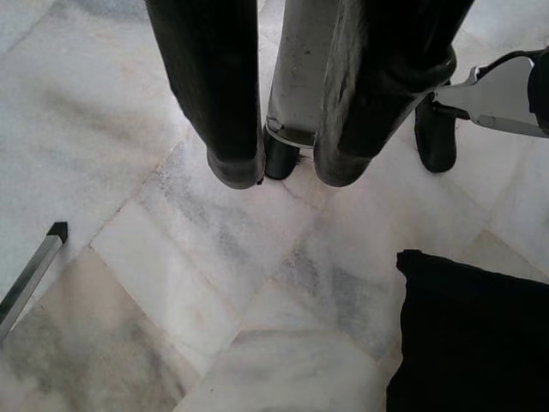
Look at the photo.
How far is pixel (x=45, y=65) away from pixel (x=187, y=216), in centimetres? About 36.8 centimetres
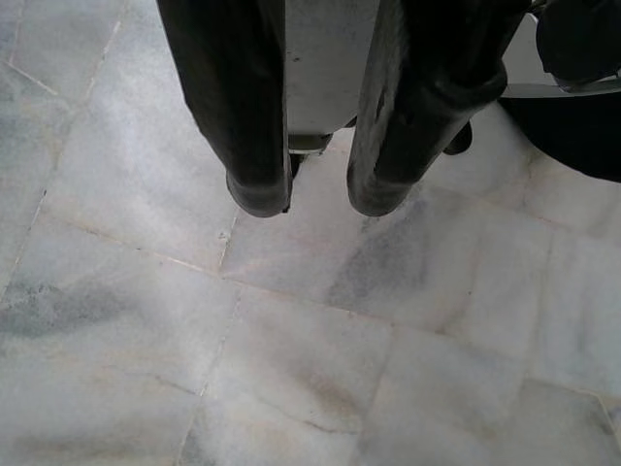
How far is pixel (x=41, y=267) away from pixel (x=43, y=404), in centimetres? About 20.6 centimetres
